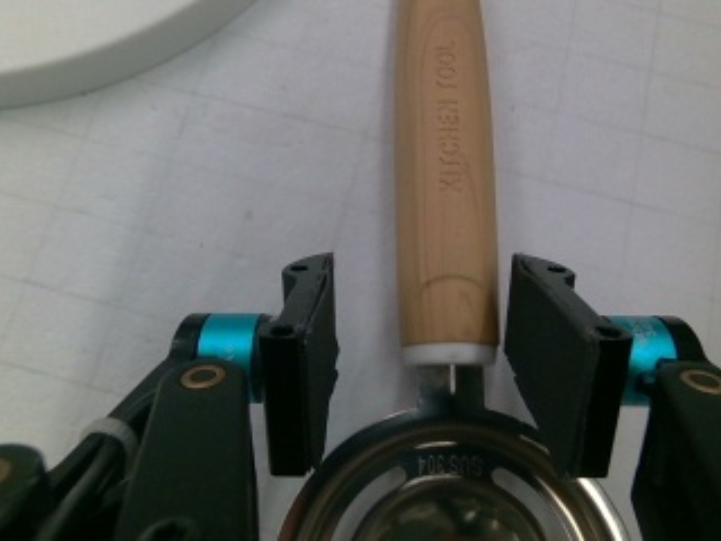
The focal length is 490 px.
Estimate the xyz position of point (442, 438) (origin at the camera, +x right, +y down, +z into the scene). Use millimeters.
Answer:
(14, 29, 83)

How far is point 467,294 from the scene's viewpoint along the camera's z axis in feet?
0.326

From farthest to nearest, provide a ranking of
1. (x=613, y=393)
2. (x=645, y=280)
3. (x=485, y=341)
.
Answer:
(x=645, y=280) > (x=485, y=341) > (x=613, y=393)

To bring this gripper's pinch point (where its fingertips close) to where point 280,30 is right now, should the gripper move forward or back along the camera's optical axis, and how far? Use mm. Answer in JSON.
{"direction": "forward", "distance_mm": 22}

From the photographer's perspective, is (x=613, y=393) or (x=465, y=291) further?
(x=465, y=291)

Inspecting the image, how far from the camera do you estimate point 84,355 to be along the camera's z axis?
0.117 metres

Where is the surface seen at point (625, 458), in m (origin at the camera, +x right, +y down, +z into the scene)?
(0.056, 0.040, 0.101)

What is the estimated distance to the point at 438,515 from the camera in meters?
0.081

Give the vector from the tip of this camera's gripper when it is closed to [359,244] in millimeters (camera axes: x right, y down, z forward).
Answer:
(-14, -14, 9)

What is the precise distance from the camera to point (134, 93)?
13.1 centimetres

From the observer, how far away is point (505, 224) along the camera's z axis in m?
0.123

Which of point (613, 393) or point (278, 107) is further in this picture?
point (278, 107)

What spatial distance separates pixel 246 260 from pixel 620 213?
0.095 m

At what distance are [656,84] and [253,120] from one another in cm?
11.0

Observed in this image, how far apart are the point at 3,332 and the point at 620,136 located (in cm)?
16.2

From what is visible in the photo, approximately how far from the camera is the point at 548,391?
0.075 metres

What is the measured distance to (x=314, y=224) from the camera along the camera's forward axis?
0.123 metres

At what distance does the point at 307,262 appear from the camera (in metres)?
0.094

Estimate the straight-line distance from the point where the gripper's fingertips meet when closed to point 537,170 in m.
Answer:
0.048

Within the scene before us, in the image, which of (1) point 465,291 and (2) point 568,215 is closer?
(1) point 465,291

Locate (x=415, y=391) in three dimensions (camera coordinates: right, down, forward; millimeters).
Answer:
(13, 28, 114)

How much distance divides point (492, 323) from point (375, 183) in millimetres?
50

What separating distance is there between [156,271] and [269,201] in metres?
0.032

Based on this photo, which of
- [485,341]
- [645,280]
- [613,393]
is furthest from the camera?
[645,280]

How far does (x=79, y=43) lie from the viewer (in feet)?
0.400

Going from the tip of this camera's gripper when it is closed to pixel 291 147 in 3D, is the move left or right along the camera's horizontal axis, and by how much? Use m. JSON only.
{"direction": "left", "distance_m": 0.031}

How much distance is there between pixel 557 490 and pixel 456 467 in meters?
0.018
